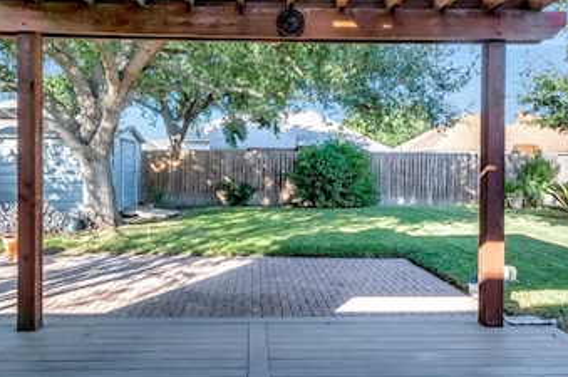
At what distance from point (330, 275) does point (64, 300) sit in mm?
2887

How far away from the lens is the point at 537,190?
42.6 ft

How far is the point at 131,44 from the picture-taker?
8657mm

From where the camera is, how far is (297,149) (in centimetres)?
1421

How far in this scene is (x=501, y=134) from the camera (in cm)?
400

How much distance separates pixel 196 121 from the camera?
1793 centimetres

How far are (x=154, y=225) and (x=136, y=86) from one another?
2694mm

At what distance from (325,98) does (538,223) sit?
4.69 meters

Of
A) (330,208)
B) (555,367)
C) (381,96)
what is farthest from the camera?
(330,208)

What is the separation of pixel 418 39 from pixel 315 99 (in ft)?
21.1

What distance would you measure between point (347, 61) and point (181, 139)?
27.5 feet

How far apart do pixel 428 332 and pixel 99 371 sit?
2205 mm

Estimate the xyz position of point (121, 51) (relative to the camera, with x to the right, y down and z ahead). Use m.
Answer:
(-2.68, -2.26, 8.79)

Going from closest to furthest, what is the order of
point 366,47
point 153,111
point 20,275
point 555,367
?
point 555,367 → point 20,275 → point 366,47 → point 153,111

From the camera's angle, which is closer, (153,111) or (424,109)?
(424,109)

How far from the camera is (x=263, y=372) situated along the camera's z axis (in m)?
3.06

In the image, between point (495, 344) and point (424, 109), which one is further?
point (424, 109)

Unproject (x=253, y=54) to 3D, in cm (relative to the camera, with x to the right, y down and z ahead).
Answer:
(-48, -210, 844)

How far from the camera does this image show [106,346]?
3.47 meters

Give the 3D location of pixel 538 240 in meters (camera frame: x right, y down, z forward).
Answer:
(3.91, 0.79, 8.53)

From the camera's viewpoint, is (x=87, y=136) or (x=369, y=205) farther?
(x=369, y=205)

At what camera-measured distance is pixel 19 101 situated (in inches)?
150

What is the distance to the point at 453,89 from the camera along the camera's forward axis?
10651 mm
